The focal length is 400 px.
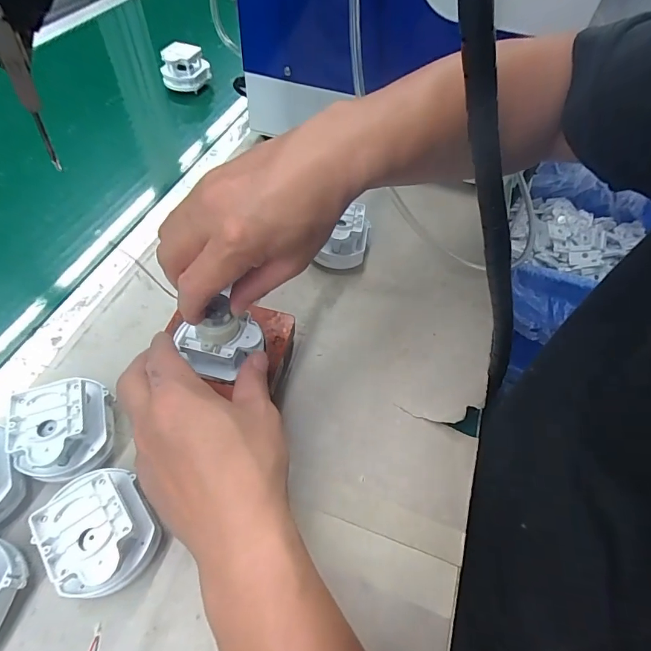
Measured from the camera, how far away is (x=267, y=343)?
33.3cm

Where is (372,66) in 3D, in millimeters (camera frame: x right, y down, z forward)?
(65, -358, 556)

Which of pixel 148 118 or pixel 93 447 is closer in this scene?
pixel 93 447

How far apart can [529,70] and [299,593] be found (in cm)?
36.5

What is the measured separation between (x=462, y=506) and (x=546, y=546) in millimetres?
59

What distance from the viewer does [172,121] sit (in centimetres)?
107.8

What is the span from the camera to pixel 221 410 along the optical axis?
0.713ft

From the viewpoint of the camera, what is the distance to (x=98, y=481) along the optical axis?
0.815ft

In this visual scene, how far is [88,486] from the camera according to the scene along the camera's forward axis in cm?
24.5

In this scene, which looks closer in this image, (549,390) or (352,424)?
(549,390)

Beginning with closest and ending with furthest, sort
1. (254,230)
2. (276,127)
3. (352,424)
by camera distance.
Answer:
(254,230)
(352,424)
(276,127)

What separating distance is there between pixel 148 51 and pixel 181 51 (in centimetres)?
48.0

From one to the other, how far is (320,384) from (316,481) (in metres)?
0.080

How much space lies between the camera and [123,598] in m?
0.252

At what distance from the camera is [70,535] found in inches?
8.97

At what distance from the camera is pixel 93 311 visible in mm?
368

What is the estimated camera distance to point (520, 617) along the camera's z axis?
0.788 ft

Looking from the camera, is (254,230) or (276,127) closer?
(254,230)

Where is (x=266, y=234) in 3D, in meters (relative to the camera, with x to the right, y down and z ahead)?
(-0.032, -0.050, 0.221)

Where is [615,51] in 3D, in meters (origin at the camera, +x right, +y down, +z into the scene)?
(0.189, -0.178, 0.262)

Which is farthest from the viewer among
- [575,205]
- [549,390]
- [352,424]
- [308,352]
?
[575,205]

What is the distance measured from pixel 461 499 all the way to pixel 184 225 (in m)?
0.271

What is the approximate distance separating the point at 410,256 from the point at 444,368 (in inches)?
5.16
